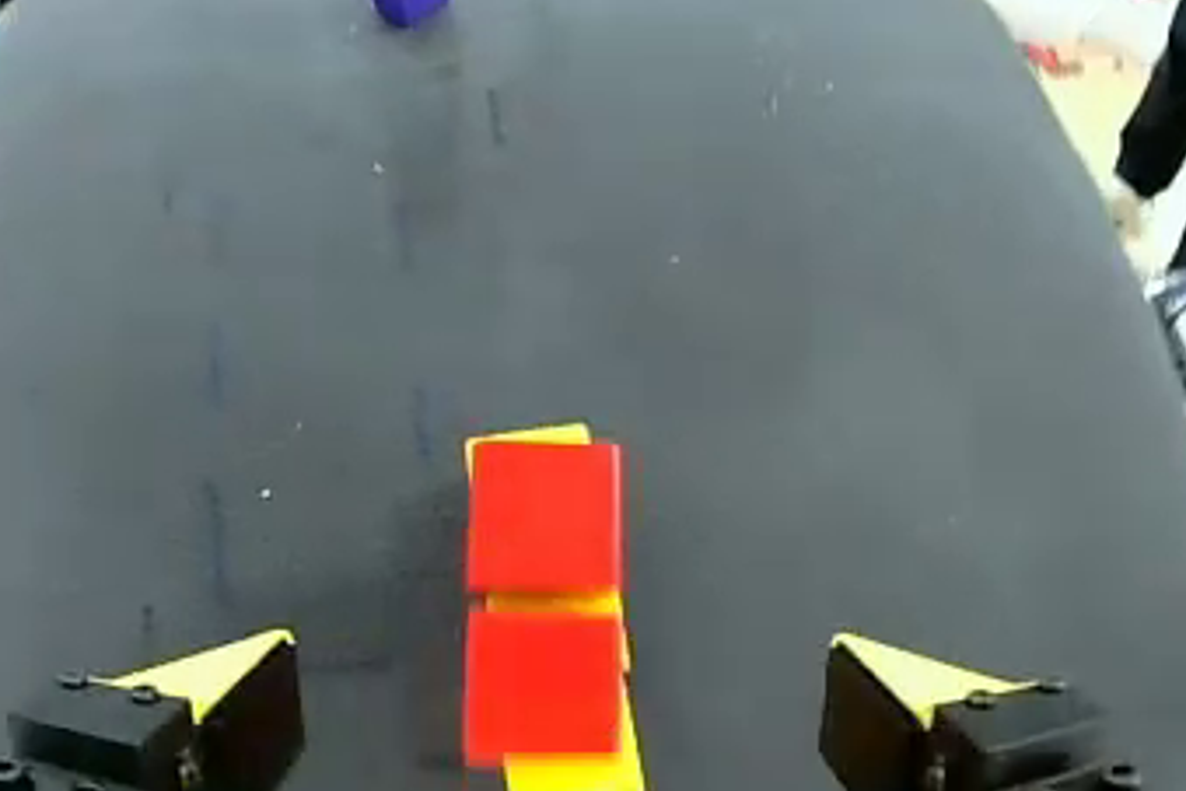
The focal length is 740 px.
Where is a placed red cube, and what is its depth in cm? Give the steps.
Location: (544, 498)
Opposite edges: (470, 518), (620, 518)
Apparent size = 620 − 470 = 150 px
True size ≈ 3.0 cm
Distance = focal length × true size / apparent size = 740 × 3.0 / 150 = 14.8 cm
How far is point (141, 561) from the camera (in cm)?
25.1
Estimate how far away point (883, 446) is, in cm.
27.8
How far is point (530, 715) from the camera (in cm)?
12.9
